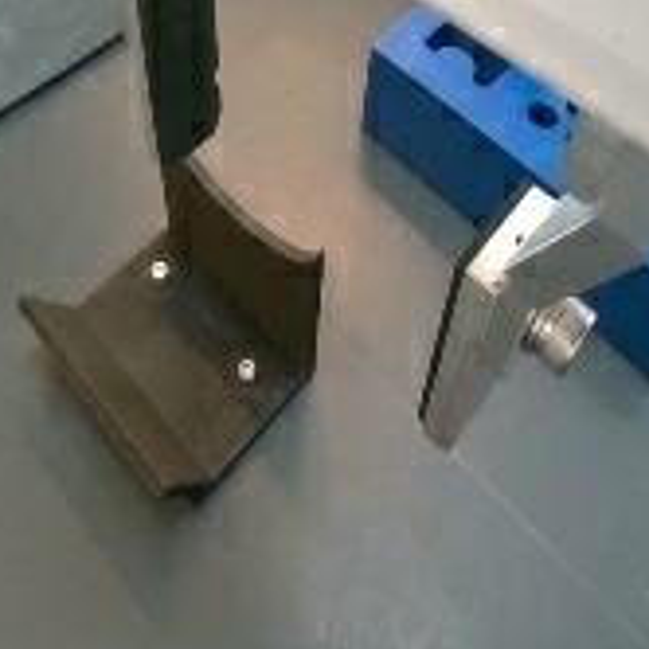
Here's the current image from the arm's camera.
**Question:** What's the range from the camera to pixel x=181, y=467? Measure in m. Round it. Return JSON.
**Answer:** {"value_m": 0.29}

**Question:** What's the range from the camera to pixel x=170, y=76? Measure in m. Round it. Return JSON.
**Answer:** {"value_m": 0.15}

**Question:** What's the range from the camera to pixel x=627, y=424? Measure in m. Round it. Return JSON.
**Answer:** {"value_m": 0.35}

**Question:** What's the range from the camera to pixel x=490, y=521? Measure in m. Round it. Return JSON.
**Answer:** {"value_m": 0.31}

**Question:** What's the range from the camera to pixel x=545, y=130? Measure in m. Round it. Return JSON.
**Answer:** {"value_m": 0.38}

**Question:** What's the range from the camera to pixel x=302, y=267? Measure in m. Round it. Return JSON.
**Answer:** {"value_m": 0.29}

